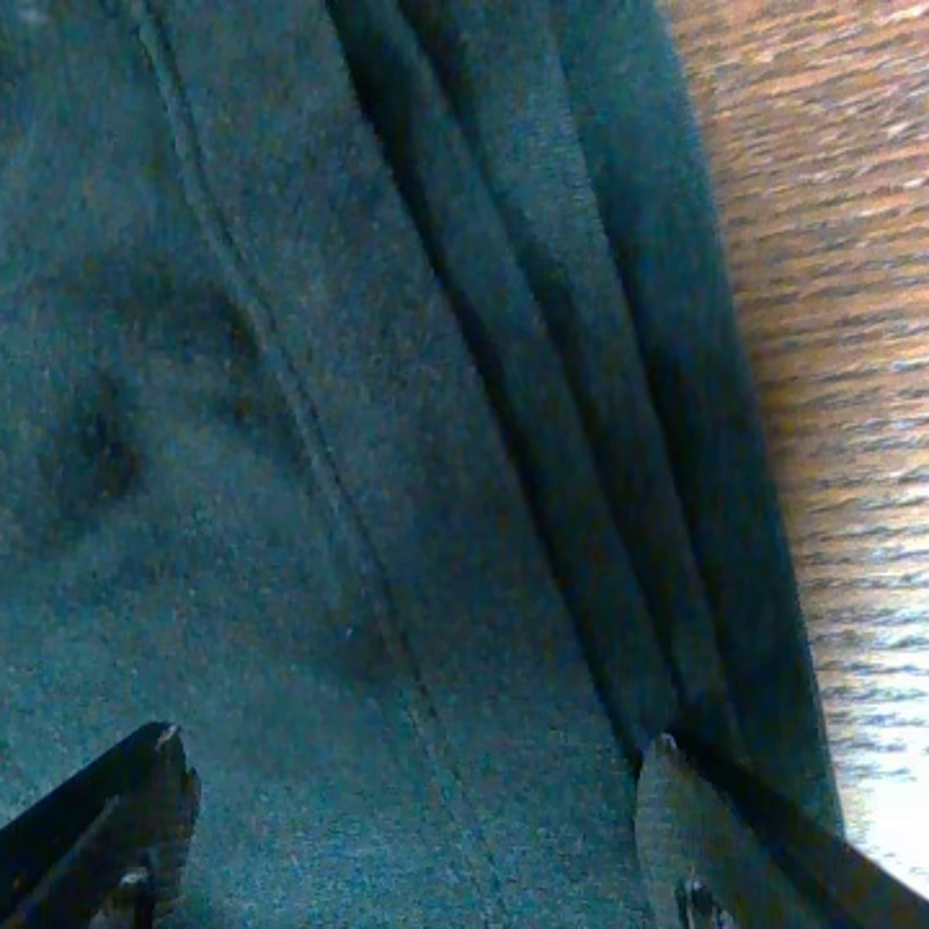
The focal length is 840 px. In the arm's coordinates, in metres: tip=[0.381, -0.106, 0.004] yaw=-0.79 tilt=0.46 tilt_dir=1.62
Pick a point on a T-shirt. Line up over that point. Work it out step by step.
T-shirt: at (117, 388)
Where the gripper would land: (444, 730)
Offset right in the picture ~ -0.048 m
Offset up in the picture ~ 0.042 m
Picture right, in the arm's axes = (cos(yaw), sin(yaw)) = (cos(-0.79), sin(-0.79)) = (0.704, -0.710)
Picture up, in the arm's axes = (-sin(yaw), cos(yaw)) = (0.710, 0.704)
Move = offset right * picture right + offset up * picture up = -0.048 * (0.704, -0.710) + 0.042 * (0.710, 0.704) = (-0.004, 0.064) m
Target = tip + move = (0.381, -0.106) + (-0.004, 0.064) = (0.377, -0.042) m
Length of the move = sqrt((-0.004)**2 + 0.064**2) = 0.064 m
Already lined up (within 0.02 m)? 0.064 >= 0.02, so no
